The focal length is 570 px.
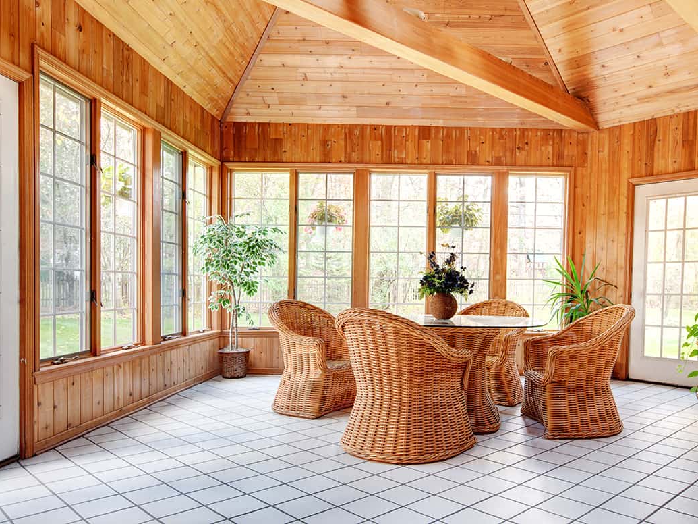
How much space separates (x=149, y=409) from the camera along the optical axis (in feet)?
15.0

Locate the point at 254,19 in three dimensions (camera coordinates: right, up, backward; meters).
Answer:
(-0.90, 2.32, -5.44)

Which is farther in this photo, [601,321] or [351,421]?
[601,321]

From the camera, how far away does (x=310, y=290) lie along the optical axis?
6435mm

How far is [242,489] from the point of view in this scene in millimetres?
2846

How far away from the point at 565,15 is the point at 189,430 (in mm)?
4835

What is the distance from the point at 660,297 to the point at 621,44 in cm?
259

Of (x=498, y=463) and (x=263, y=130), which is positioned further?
(x=263, y=130)

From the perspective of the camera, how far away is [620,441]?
3725mm

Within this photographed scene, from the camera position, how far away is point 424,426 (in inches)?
130

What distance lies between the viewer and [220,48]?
535cm

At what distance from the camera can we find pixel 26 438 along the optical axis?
10.7 ft

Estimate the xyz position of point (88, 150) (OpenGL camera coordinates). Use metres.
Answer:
(-1.83, 0.78, -4.01)

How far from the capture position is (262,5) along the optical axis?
5364 millimetres

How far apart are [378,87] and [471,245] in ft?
6.69

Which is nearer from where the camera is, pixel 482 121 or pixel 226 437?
pixel 226 437

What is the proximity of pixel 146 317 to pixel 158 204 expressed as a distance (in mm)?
966

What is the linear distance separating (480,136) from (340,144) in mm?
1578

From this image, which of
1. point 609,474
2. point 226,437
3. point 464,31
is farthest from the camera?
point 464,31

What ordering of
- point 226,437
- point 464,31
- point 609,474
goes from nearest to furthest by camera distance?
1. point 609,474
2. point 226,437
3. point 464,31

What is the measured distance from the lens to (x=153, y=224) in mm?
4805

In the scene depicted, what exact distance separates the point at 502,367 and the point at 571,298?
6.28 ft

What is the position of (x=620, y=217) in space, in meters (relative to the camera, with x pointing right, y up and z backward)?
(2.99, 0.49, -6.18)
